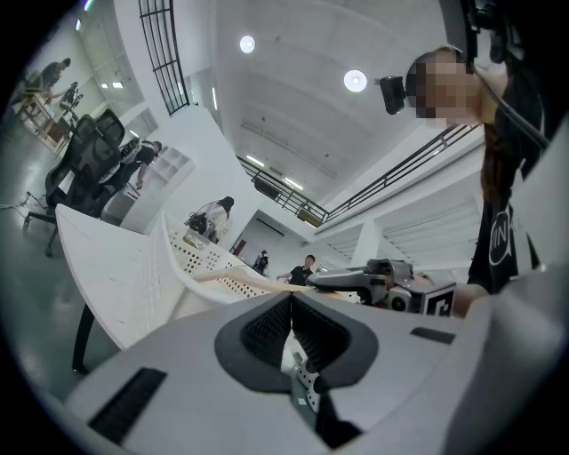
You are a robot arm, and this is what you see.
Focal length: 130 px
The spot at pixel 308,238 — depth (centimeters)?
419.9 cm.
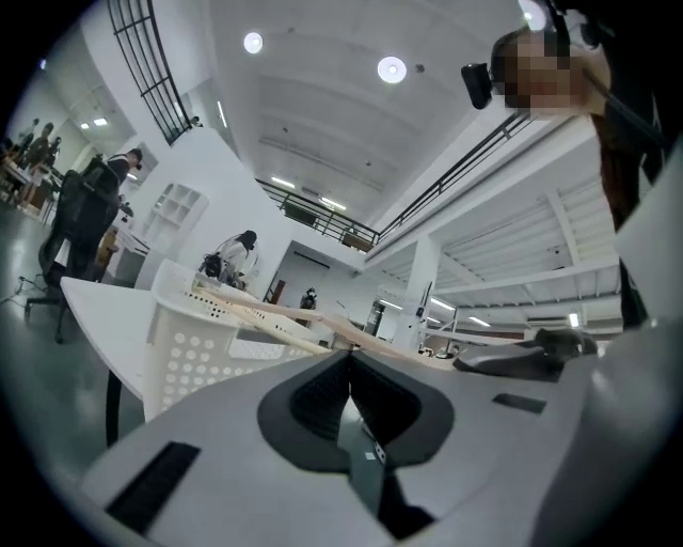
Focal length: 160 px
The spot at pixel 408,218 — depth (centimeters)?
337.2 cm.
